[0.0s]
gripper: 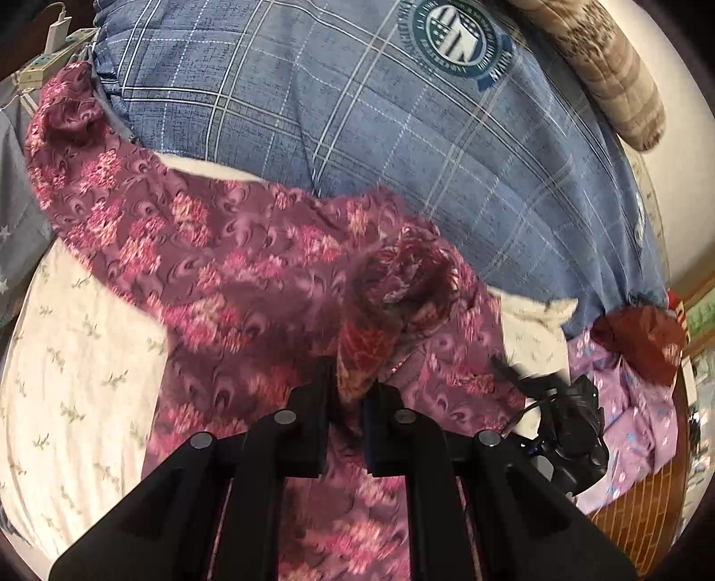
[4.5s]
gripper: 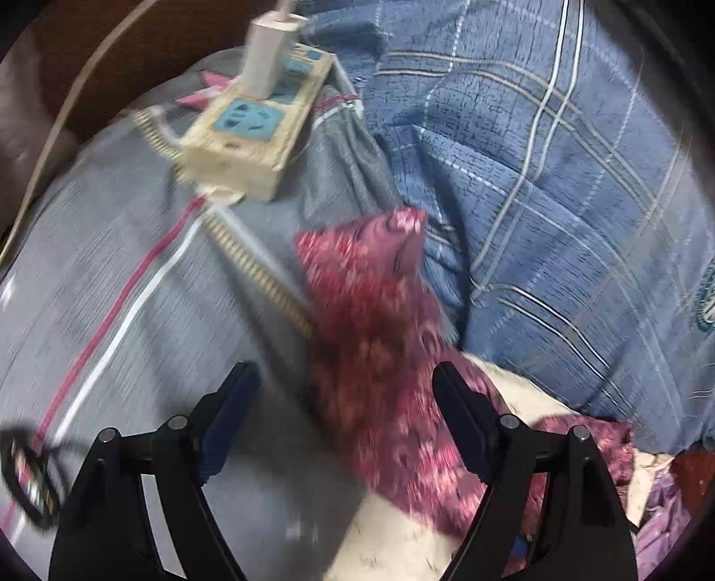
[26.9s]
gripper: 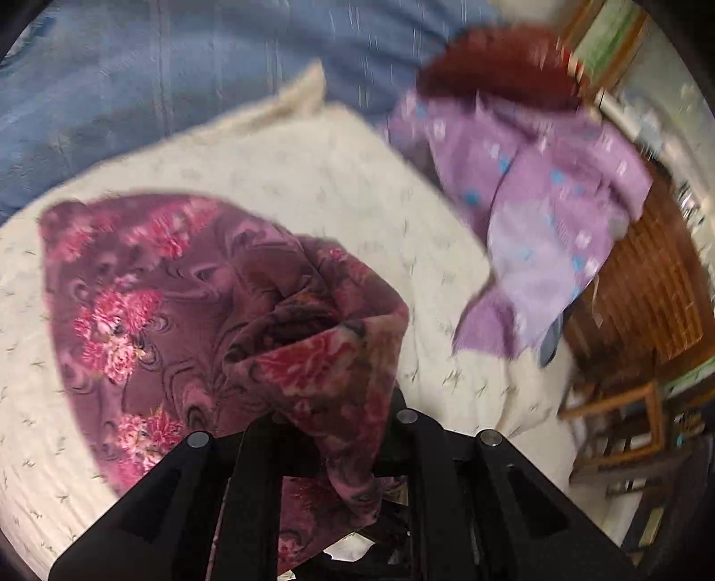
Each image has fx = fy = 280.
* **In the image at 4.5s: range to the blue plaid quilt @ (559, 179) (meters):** 0.133
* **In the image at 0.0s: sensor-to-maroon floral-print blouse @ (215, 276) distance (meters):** 0.201
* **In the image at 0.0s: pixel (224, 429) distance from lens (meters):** 0.158
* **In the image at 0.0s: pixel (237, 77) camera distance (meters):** 0.230
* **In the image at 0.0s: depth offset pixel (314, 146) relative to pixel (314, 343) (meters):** 0.088
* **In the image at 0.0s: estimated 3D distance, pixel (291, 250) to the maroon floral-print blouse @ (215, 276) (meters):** 0.080
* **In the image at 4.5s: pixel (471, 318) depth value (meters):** 0.227
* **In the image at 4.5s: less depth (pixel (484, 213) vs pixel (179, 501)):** pixel (179, 501)
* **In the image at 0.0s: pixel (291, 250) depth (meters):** 0.255
